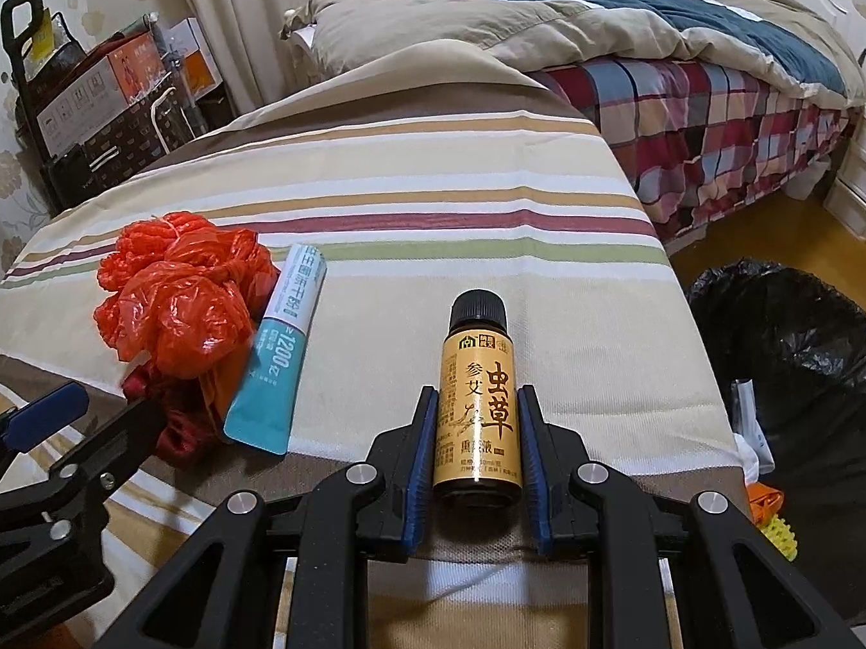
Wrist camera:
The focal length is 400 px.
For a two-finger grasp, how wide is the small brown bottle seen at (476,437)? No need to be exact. Approximately 2 cm.
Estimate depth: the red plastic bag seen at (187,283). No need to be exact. Somewhere near 11 cm.
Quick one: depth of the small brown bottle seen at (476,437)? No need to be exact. 10 cm or so.
